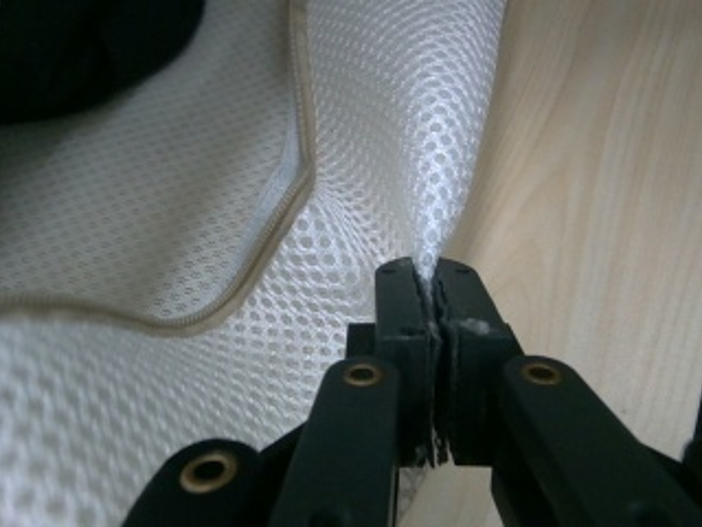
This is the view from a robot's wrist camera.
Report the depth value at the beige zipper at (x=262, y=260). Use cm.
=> Somewhere near 14.2 centimetres.
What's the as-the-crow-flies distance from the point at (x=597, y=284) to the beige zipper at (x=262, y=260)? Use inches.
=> I get 4.2 inches.
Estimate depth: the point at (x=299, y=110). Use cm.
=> The depth is 16.9 centimetres.
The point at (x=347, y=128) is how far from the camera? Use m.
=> About 0.154 metres.
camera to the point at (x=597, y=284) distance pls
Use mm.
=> 148 millimetres from the camera.
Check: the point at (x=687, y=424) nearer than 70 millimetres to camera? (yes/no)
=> no
